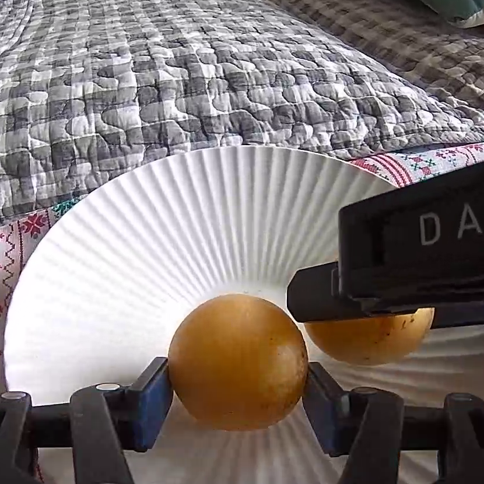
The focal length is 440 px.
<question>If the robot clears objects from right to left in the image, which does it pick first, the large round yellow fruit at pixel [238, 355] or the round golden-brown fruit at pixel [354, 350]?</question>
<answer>the round golden-brown fruit</answer>
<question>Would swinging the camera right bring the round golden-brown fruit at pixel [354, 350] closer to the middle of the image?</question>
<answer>yes</answer>
